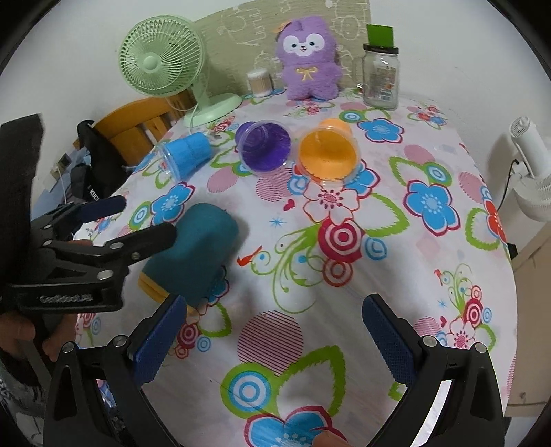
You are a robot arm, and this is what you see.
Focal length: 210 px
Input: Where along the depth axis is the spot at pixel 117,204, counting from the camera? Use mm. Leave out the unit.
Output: 178
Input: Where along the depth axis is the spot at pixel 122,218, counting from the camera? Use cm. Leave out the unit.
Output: 32.8
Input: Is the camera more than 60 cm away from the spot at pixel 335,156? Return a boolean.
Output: false
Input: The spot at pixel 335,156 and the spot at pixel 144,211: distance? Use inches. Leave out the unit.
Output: 12.5
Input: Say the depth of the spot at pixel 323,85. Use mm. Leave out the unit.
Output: 369
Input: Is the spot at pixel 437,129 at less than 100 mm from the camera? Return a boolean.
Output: false
